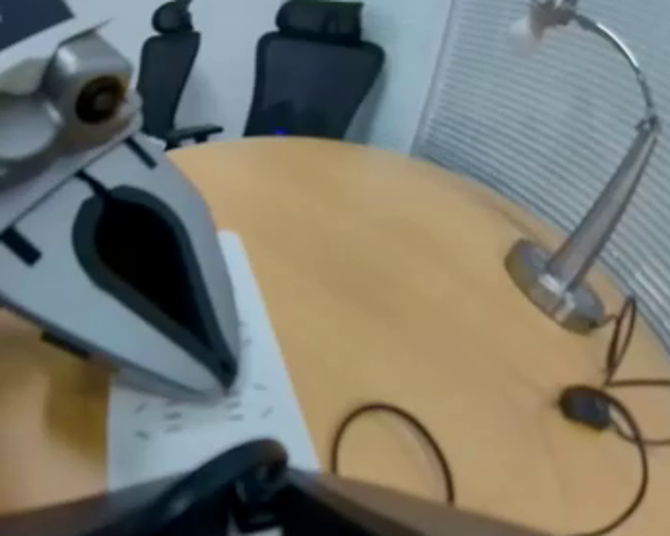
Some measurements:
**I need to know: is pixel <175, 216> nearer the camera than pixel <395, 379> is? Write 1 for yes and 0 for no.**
1

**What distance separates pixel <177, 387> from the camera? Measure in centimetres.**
8.7 cm.

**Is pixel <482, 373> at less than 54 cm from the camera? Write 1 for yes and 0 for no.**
1

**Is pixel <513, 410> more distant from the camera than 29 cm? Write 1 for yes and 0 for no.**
0

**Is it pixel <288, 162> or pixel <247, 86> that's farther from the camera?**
Pixel <247, 86>.

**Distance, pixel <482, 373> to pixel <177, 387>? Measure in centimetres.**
22.2 cm.

